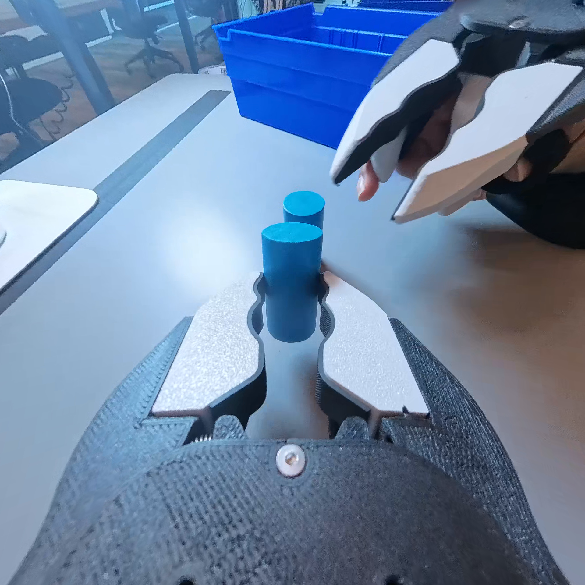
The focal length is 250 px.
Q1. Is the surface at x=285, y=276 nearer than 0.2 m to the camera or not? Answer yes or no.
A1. Yes

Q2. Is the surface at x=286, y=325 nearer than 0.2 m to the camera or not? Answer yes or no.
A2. Yes

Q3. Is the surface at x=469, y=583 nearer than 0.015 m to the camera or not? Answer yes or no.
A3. No

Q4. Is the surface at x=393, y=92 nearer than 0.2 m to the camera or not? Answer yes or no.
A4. Yes

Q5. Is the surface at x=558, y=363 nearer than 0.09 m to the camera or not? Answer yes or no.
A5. No

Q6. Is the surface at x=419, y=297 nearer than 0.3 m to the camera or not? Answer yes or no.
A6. Yes

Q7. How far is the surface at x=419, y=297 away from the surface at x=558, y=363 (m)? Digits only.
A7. 0.093

